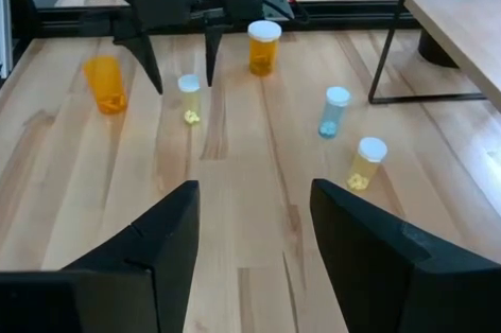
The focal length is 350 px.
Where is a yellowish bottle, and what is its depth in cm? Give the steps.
Location: (264, 30)
Edges: (264, 20), (264, 74)
Apparent size = 74 − 20 = 54 px
Physical size ≈ 7.5 cm
Depth = focal length × physical size ÷ apparent size = 350 × 7.5 ÷ 54 = 48.6 cm
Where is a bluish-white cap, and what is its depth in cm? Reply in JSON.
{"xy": [337, 93], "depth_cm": 38.7}
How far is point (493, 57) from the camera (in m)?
0.29
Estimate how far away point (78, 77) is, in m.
0.51
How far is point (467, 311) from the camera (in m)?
0.05
